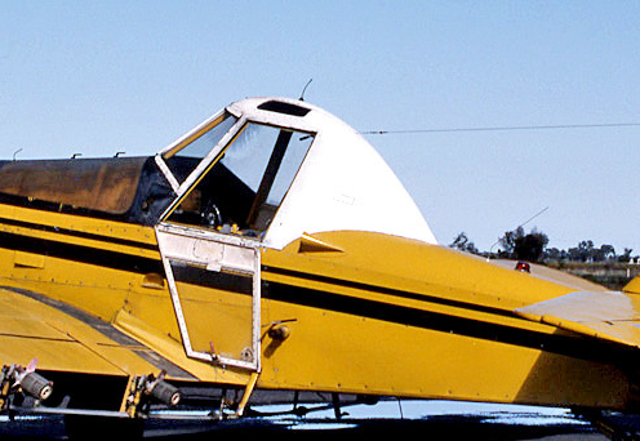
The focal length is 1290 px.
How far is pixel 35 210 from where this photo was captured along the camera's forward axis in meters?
11.1

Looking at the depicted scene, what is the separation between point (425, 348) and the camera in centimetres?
974

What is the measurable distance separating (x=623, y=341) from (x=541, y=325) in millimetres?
1359

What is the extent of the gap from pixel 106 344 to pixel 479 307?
9.43 feet

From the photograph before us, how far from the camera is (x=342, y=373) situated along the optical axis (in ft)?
32.7

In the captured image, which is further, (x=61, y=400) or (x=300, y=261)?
(x=61, y=400)

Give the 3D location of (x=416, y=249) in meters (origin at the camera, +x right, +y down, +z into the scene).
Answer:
(0.75, 0.23, 10.15)

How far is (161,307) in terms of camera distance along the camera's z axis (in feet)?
34.0

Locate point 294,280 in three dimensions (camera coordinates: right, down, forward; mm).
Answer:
(-197, 469, 10108)

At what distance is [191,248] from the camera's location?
10.4 m

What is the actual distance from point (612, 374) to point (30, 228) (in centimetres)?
501

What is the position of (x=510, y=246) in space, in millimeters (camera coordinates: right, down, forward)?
(2858, 403, 19602)

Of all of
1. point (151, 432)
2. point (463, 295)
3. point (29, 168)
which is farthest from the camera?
point (151, 432)

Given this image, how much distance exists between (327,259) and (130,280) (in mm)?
1672

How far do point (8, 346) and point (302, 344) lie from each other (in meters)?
2.28

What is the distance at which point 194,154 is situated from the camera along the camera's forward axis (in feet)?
35.1

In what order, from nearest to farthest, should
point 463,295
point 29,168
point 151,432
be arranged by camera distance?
point 463,295, point 29,168, point 151,432

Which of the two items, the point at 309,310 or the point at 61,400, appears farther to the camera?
the point at 61,400

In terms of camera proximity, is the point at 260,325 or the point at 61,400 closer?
the point at 260,325

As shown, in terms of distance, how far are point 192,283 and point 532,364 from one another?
9.01 ft

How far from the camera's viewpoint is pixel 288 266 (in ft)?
33.3

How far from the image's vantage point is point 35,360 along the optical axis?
30.0 ft

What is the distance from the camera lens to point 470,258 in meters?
10.1
